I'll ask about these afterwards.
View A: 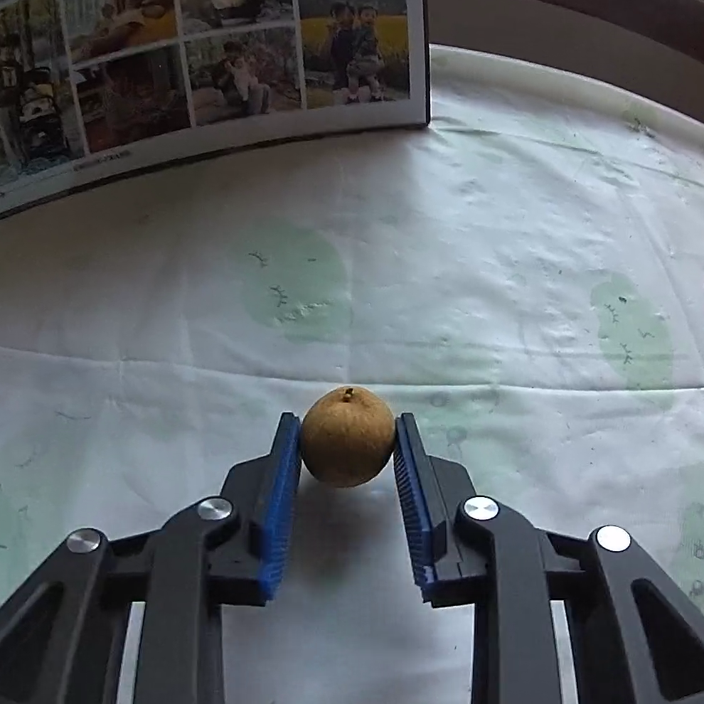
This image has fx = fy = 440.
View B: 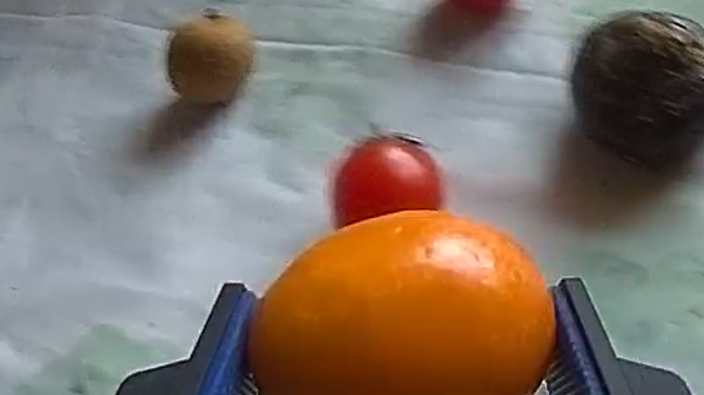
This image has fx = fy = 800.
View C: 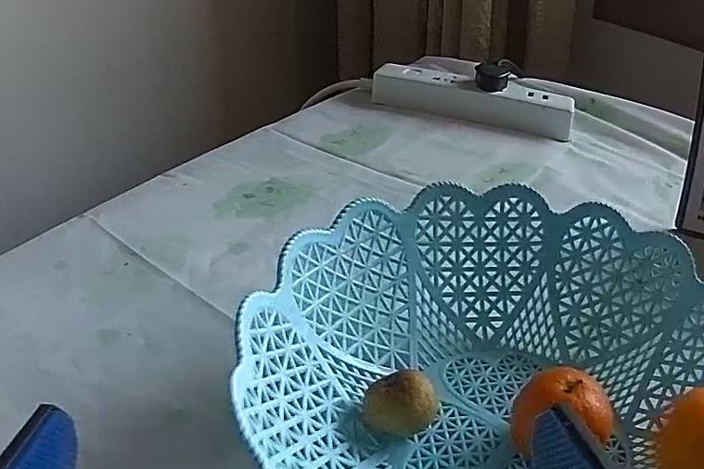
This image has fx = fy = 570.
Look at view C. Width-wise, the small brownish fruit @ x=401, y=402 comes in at 2.9 centimeters.
